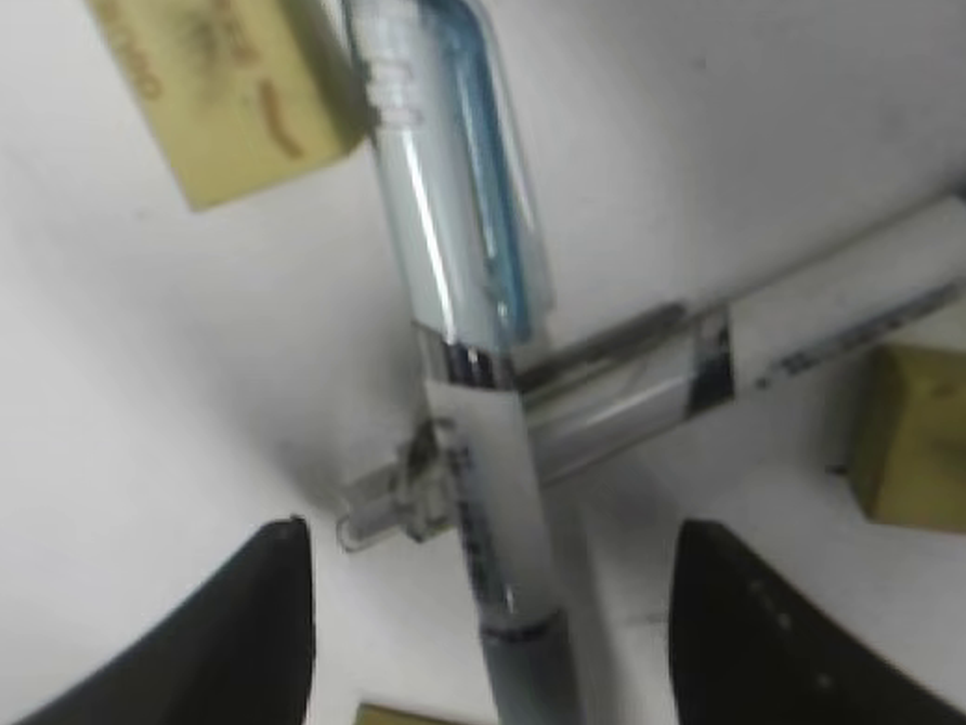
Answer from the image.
Looking down the gripper's axis, how far ahead of the tips is the yellow eraser at [210, 17] (cm)?
=> 0.8cm
How far up or down in the gripper frame must the TCP shift to be aligned with the yellow eraser at [210, 17] (cm)?
=> up: 7.3cm
Work out how far left or right the yellow eraser at [210, 17] is from the claw. (Unit: cm)
=> left: 3.1cm
